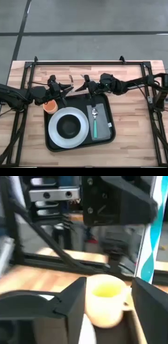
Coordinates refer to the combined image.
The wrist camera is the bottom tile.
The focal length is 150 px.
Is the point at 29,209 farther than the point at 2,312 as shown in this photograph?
No

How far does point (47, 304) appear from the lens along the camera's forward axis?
0.070m

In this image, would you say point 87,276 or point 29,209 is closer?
point 29,209

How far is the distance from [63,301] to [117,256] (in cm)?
42.5

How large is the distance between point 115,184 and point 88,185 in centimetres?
2.8

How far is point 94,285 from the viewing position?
1.073 ft

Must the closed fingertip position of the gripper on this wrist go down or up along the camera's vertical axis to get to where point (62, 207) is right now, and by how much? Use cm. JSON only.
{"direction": "up", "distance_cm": 7.1}

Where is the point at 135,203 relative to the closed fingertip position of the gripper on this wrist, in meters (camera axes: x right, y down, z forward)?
(0.018, -0.059, 0.001)

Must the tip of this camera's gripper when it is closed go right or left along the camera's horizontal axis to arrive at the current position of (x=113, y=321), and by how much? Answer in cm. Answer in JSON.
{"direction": "right", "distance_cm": 4.2}

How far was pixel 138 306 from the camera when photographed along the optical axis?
8.9cm

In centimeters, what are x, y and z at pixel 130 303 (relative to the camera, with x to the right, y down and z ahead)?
(11.3, 10.4, 35.7)

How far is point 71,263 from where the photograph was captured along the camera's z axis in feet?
1.747

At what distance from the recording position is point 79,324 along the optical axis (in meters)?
0.086

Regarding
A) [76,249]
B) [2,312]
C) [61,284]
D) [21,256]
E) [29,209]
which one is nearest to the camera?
[29,209]

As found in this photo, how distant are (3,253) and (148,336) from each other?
557 mm

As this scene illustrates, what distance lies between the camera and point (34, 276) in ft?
1.720

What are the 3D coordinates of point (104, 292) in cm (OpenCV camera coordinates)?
(4.5, 7.0, 33.1)

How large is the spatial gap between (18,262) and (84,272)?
0.838 ft

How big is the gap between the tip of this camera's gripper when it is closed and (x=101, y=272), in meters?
0.403

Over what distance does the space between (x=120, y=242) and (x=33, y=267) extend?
33.4 cm

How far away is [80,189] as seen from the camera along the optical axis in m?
0.146

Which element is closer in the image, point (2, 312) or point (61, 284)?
point (2, 312)

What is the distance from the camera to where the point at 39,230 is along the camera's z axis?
0.519 meters

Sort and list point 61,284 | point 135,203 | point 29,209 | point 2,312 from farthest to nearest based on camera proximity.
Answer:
point 61,284 > point 2,312 > point 29,209 > point 135,203

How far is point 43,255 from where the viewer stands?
627mm

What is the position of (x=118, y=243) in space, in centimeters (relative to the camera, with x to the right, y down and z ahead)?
(10.3, -4.8, 44.2)

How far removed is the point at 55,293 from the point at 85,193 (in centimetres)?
31.4
